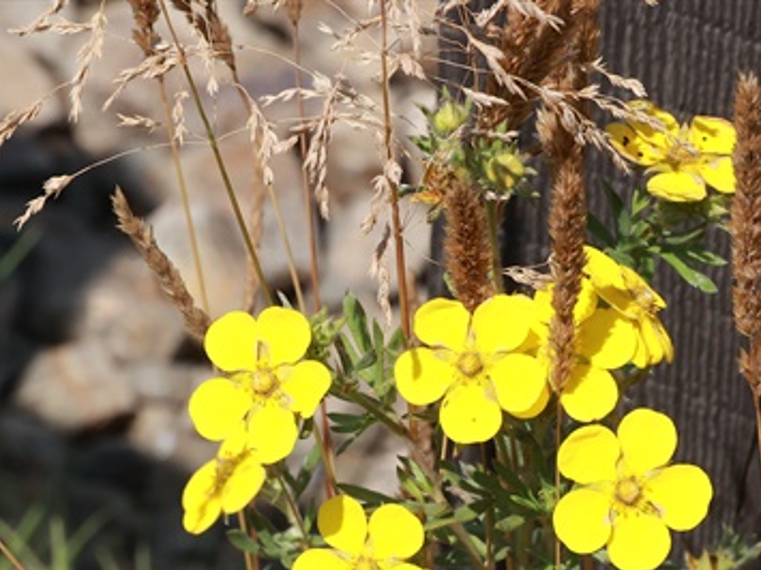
the tall dry grass stalk @ (159, 266) z distance from camera = 588 millimeters
the dry grass stem @ (751, 230) distance from lens = 552 millimeters
depth at the yellow flower @ (629, 491) = 560 millimeters
the tall dry grass stalk @ (159, 266) distance from the yellow flower @ (629, 491) = 111 millimeters
camera depth of pixel (500, 500) = 573 millimeters
pixel (695, 320) z-depth = 674 millimeters
depth to pixel (269, 352) = 567 millimeters
pixel (269, 352) ↔ pixel (500, 500) distance = 56 millimeters
